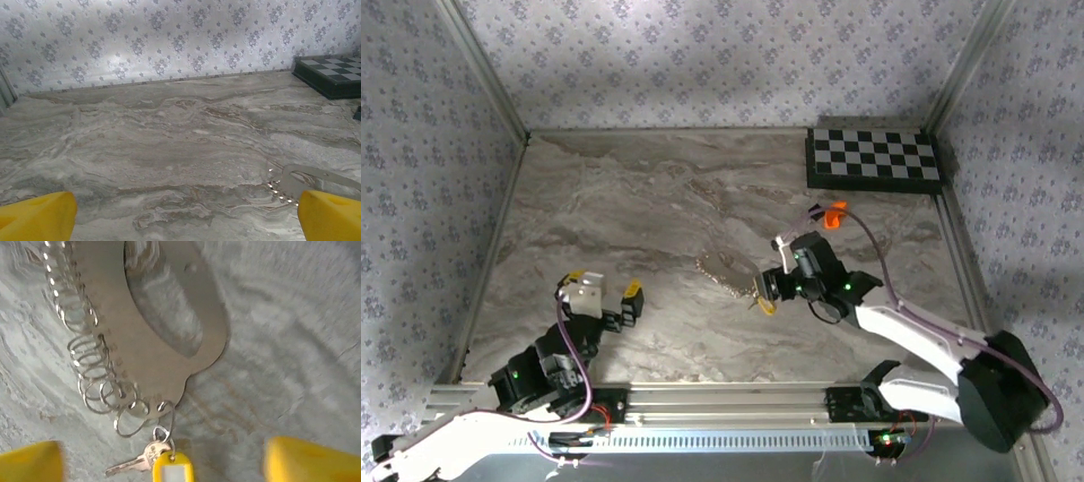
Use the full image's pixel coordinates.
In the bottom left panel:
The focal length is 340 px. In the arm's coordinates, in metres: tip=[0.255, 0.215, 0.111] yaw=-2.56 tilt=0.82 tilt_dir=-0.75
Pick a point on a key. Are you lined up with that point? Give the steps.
Key: pixel (129, 464)
Spot straight below the gripper: (210, 452)
Gap right in the picture ≈ -0.046 m
Gap up in the picture ≈ -0.006 m
Picture right, in the arm's axes = (cos(yaw), sin(yaw)) = (cos(-2.56), sin(-2.56)) = (-0.836, -0.549)
Picture up, in the arm's axes = (-sin(yaw), cos(yaw)) = (0.549, -0.836)
Move = gap right × picture right + gap up × picture up = -0.046 × (-0.836, -0.549) + (-0.006) × (0.549, -0.836) = (0.035, 0.030) m
New position = tip + move = (0.255, 0.215) + (0.035, 0.030) = (0.290, 0.245) m
Distance to move = √(0.035² + 0.030²) = 0.046 m
Lined up (within 0.02 m)? 0.046 ≥ 0.02, so no
